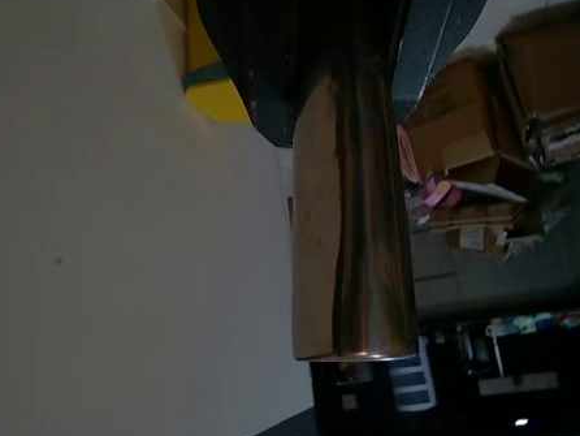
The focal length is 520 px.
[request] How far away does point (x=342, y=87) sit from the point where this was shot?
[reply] 0.070 metres
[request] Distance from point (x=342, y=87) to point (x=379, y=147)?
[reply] 0.010 metres
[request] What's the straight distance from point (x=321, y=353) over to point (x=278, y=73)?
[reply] 0.040 metres
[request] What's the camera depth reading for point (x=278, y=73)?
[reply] 0.075 metres
